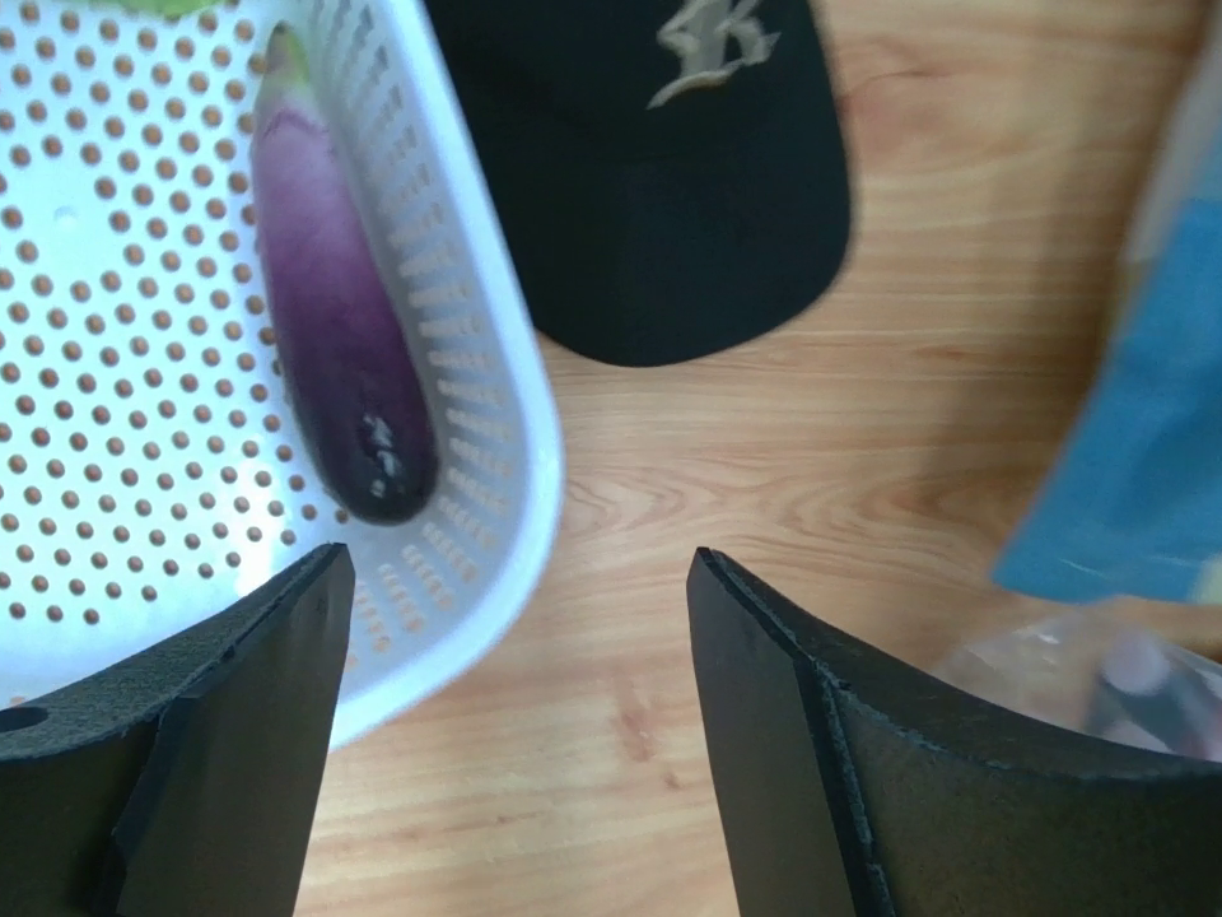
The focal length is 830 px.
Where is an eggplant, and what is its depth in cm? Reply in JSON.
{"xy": [357, 399], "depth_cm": 27.4}
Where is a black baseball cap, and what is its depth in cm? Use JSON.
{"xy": [646, 103], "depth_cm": 27.0}
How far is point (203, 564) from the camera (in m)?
0.305
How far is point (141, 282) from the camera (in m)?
0.291
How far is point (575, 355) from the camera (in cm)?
33.4
